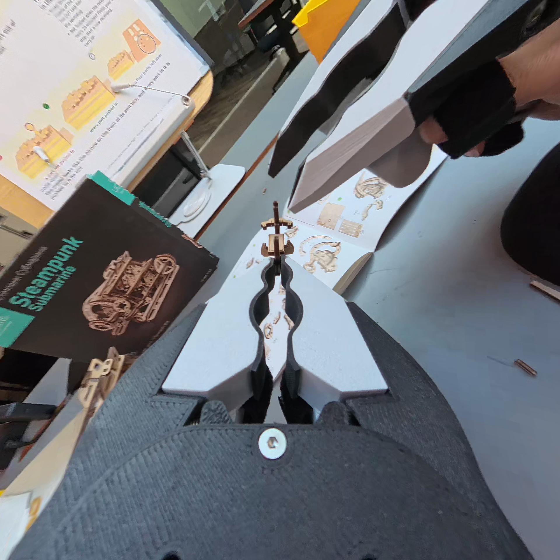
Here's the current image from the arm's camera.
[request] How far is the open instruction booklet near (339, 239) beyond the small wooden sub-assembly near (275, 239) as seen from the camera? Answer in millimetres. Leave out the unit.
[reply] 93
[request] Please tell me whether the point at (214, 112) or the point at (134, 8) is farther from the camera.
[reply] point at (214, 112)
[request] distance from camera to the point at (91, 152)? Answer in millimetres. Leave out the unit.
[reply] 321
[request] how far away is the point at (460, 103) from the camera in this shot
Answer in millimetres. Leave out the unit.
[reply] 95
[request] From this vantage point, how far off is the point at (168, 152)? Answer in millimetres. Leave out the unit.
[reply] 1126
